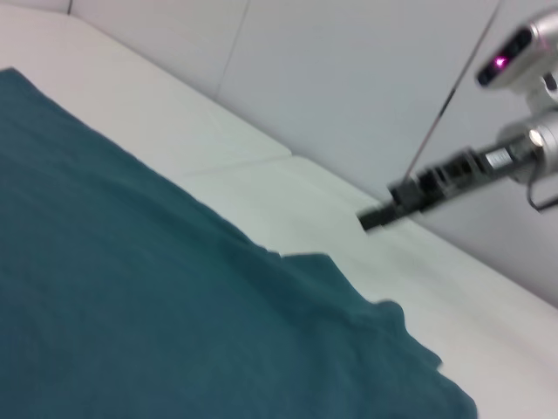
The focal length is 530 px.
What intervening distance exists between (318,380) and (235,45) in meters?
0.696

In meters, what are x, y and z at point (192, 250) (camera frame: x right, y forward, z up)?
(-0.075, 0.496, -0.034)

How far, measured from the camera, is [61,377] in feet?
1.043

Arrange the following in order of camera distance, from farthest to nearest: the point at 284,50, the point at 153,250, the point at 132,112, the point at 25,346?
the point at 284,50, the point at 132,112, the point at 153,250, the point at 25,346

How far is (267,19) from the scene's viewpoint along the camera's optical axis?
911mm

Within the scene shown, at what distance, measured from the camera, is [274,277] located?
0.497 m

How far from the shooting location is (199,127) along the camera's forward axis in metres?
0.826

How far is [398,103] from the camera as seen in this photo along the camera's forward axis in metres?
0.840

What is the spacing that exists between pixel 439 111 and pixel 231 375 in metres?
0.586

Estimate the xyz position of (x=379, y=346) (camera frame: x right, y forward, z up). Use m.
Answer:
(0.094, 0.469, -0.117)

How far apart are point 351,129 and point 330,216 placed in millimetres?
221

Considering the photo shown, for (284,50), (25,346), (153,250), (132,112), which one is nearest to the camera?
(25,346)

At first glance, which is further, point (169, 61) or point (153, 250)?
point (169, 61)

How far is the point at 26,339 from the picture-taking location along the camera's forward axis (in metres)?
0.332

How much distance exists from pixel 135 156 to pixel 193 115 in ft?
0.814

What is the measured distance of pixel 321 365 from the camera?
426 mm

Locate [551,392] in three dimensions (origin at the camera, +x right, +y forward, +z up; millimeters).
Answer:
(282, 542, -181)

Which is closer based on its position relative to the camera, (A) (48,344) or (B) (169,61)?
(A) (48,344)

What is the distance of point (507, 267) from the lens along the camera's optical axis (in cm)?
80.4

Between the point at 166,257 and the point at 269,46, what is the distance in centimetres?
56.4

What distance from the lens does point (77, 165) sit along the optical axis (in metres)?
0.548

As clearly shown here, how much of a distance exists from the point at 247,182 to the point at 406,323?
283 mm
